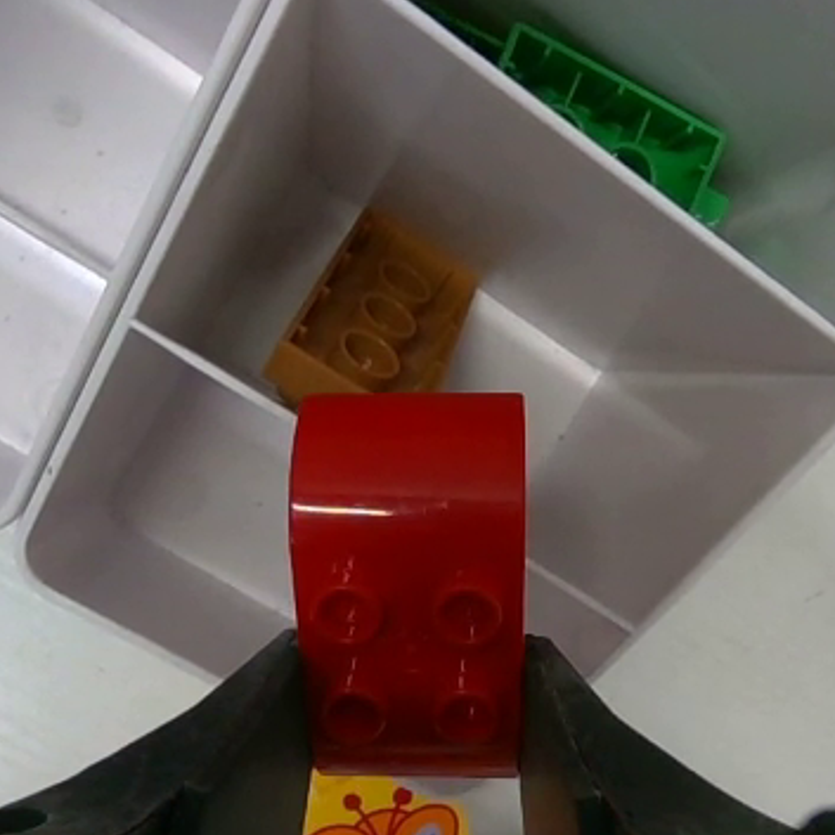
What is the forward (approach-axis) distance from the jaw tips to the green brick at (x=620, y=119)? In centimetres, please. 10.2 centimetres or so.
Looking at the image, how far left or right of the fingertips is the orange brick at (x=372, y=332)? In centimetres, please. From here, 1.1 centimetres left.
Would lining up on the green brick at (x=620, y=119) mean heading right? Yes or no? Yes.
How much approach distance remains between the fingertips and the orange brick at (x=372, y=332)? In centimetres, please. Still 7.3 centimetres.
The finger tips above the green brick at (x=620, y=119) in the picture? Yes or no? No.
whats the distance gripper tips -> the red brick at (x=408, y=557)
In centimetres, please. Approximately 2.9 centimetres.
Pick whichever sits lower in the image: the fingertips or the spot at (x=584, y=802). In the image, the spot at (x=584, y=802) appears lower than the fingertips.
